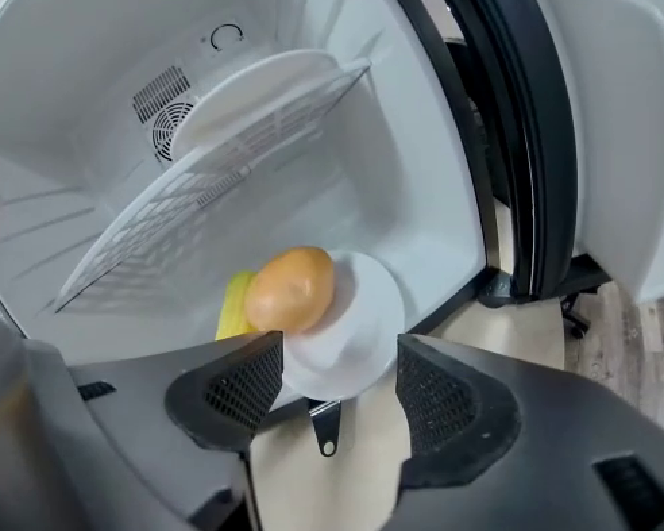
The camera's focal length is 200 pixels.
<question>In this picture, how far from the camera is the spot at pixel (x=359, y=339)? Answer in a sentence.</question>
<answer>The spot at pixel (x=359, y=339) sits about 0.149 m away.</answer>
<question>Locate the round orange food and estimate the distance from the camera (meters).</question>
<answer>(x=290, y=289), 0.148 m</answer>
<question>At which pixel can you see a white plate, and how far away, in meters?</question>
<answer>(x=354, y=335), 0.154 m</answer>
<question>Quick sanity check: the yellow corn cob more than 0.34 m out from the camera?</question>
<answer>No</answer>
